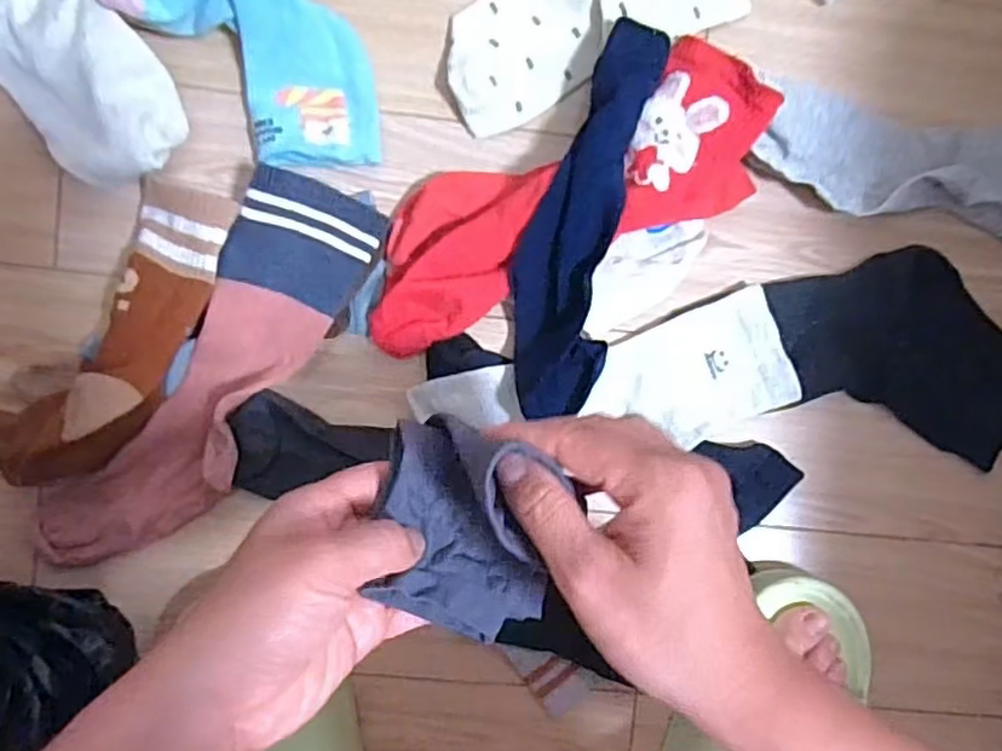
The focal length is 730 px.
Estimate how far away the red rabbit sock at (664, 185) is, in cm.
46.1
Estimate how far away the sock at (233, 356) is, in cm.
45.9
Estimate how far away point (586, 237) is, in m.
0.428
